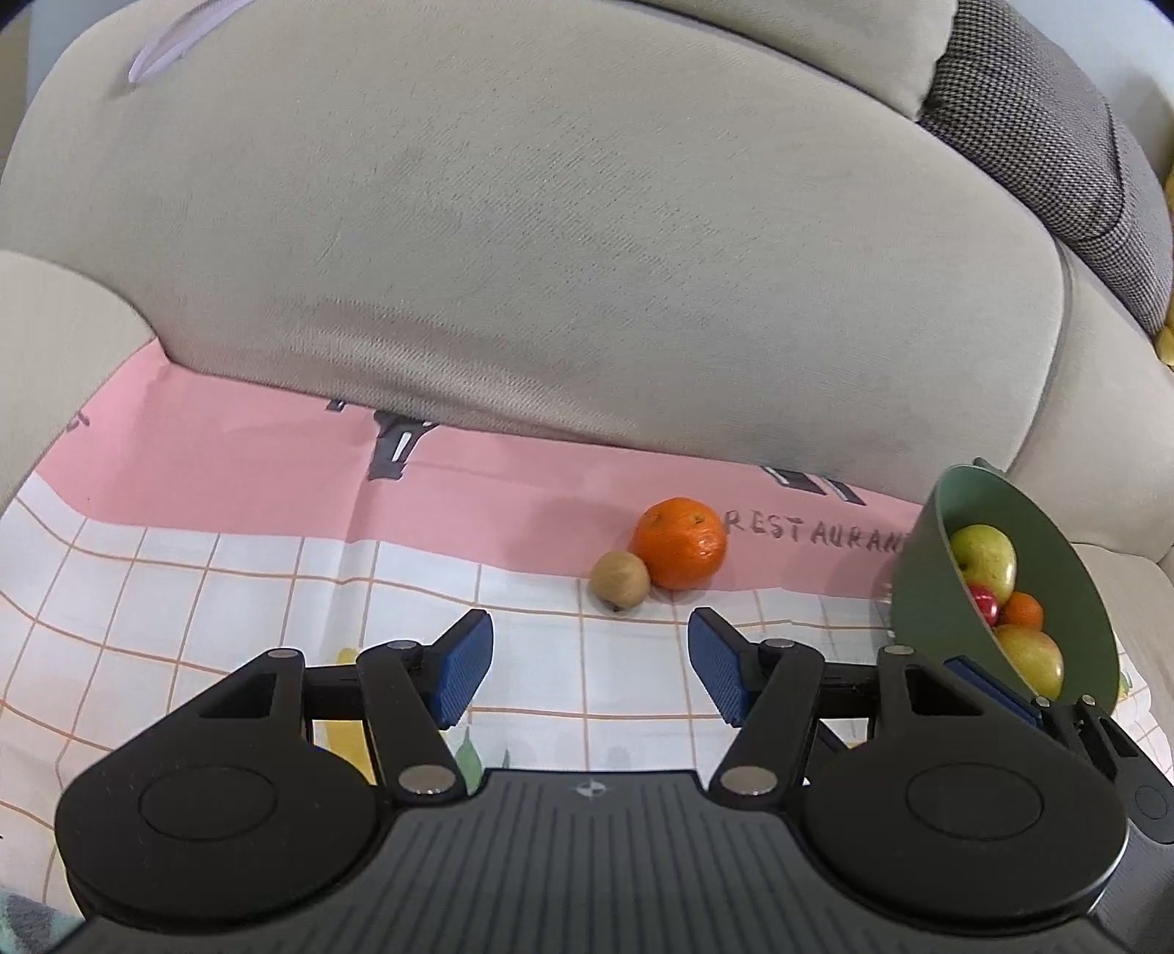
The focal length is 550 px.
Question: How wide do my fingers need to spread to hold the small round tan-brown fruit near (x=621, y=581)? Measure in centimetres. Reply in plain English.
Answer: The small round tan-brown fruit near (x=621, y=581) is approximately 2.8 cm in width.

Question: Looking at the picture, what's the actual width of the orange near (x=679, y=538)? Measure in centimetres. Reply in plain English.
Answer: To fit around the orange near (x=679, y=538), the fingers should spread 4.3 cm.

Question: Compare the apple near (x=984, y=555) with the bowl near (x=935, y=617): which one is closer to the camera? Reply in plain English.
Answer: Between the bowl near (x=935, y=617) and the apple near (x=984, y=555), the nearer to the camera turns out to be the bowl.

